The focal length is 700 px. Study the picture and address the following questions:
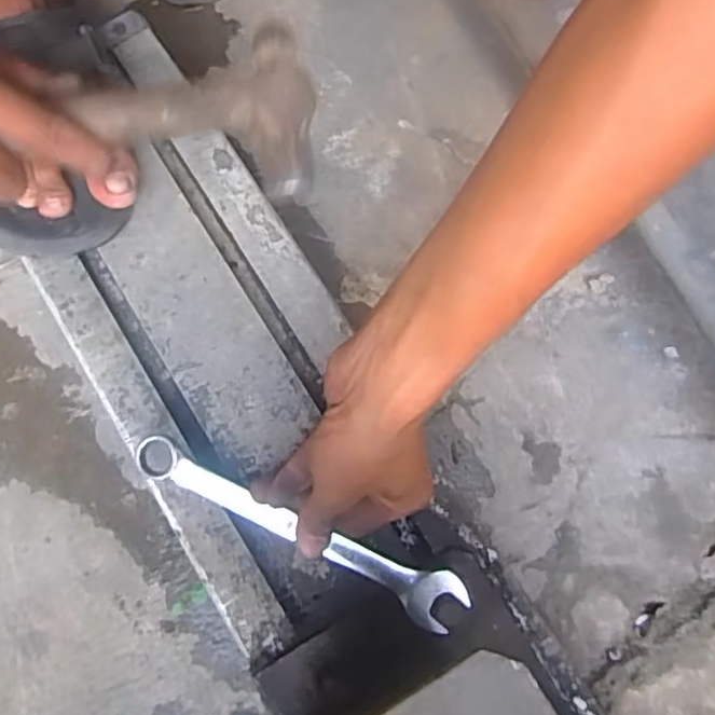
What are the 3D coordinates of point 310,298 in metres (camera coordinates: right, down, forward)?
(-0.031, -0.038, 0.443)

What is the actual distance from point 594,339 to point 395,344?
0.24 meters

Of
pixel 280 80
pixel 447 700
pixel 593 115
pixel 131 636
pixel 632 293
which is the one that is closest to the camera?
pixel 447 700

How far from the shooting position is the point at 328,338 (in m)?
0.44

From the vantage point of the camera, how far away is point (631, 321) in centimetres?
50.0

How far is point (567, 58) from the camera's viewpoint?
239mm

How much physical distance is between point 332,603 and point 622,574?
0.19 m

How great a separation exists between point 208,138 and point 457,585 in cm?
31.6

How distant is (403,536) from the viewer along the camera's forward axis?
422 mm

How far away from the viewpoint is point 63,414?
47.6 cm

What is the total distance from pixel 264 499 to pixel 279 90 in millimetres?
216

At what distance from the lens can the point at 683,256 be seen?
1.386ft

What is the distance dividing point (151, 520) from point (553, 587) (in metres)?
0.26

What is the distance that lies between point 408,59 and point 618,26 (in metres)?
0.34

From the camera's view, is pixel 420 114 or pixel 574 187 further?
pixel 420 114

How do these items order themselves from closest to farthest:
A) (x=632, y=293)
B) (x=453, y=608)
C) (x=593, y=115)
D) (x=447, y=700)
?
(x=447, y=700)
(x=593, y=115)
(x=453, y=608)
(x=632, y=293)

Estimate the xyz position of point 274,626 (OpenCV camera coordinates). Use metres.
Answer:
(-0.048, 0.154, 0.407)

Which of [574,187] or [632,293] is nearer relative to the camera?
[574,187]

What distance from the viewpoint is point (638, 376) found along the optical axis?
49.4 centimetres

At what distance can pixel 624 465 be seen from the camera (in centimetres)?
48.3

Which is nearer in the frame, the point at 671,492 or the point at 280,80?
the point at 280,80

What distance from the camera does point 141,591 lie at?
454mm

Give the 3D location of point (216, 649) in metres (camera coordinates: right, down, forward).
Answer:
(-0.091, 0.186, 0.450)
